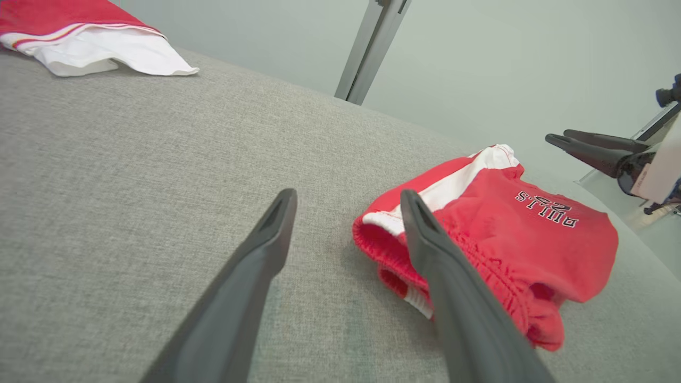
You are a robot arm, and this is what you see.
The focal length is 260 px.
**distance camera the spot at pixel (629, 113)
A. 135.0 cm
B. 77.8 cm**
B.

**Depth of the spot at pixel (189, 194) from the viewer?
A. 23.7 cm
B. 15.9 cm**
B.

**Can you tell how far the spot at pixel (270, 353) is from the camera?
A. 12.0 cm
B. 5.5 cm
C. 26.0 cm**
A.

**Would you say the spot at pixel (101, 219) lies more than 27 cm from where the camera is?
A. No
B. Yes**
A.

